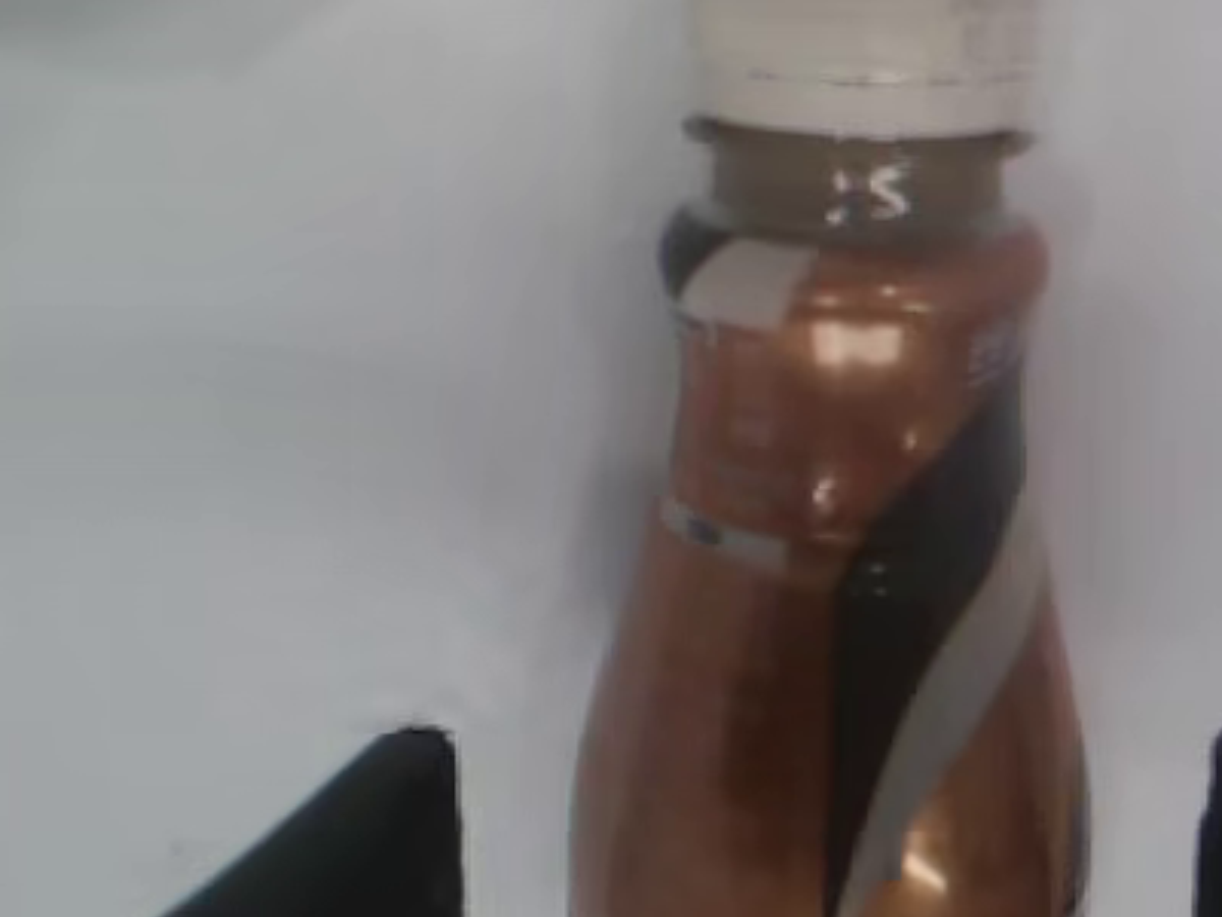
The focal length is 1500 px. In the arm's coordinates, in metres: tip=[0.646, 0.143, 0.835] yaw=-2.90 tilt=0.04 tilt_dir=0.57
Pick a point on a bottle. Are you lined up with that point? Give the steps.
Bottle: pixel (835, 787)
Going straight down, the gripper lands at: (839, 730)
Gap right in the picture ≈ 0.000 m
Gap up in the picture ≈ -0.005 m
Picture right, in the arm's axes = (cos(yaw), sin(yaw)) = (cos(-2.90), sin(-2.90)) = (-0.971, -0.239)
Picture up, in the arm's axes = (-sin(yaw), cos(yaw)) = (0.239, -0.971)
Move = gap right × picture right + gap up × picture up = 0.000 × (-0.971, -0.239) + (-0.005) × (0.239, -0.971) = (-0.001, 0.005) m
New position = tip + move = (0.646, 0.143) + (-0.001, 0.005) = (0.645, 0.148) m
Length of the move = √((-0.001)² + 0.005²) = 0.005 m
Lined up (within 0.02 m)? 0.005 < 0.02, so yes
